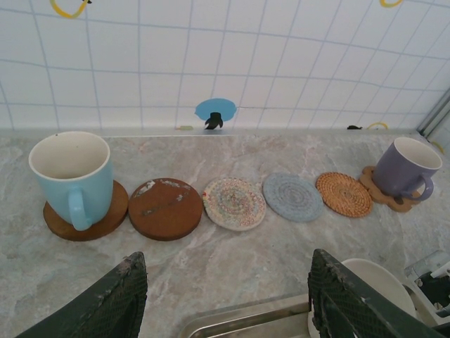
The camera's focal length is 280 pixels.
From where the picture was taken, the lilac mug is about 0.481 metres away.
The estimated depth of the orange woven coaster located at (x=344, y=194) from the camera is 0.510 metres.
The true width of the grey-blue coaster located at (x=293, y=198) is 0.112 metres.
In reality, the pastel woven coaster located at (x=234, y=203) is 0.101 metres wide.
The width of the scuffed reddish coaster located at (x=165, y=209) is 0.109 metres.
